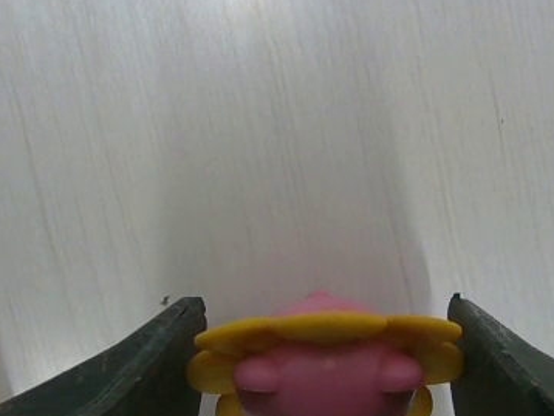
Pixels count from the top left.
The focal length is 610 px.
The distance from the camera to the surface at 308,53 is 16.1 cm.
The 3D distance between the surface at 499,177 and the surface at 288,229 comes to 6.0 cm.
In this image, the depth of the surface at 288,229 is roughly 16.2 cm.
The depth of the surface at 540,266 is 16.6 cm.
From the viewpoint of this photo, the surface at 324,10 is 16.1 cm away.
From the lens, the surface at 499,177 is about 16.4 cm away.
